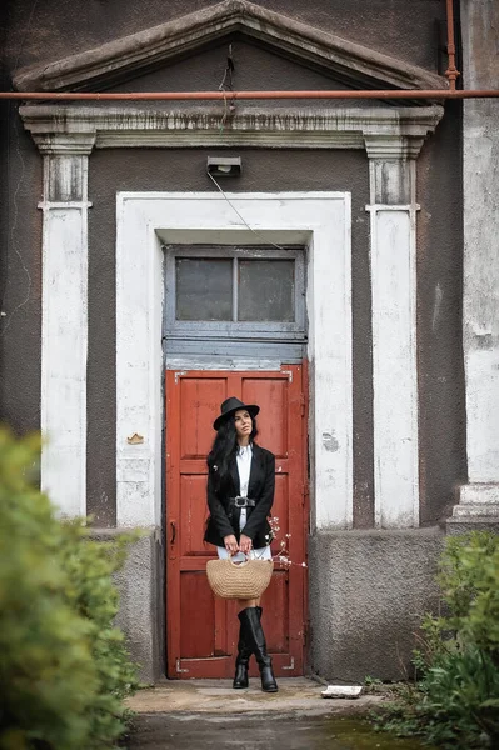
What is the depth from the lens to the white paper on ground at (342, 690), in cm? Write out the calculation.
Edge pixels: (321, 692), (362, 692)
Real size across the view ≈ 27.1 cm
Size in the image = 362 − 321 = 41 px
Focal length ≈ 1220 px
Distance from the camera = focal length × real size / size in the image = 1220 × 27.1 / 41 = 806.4 cm
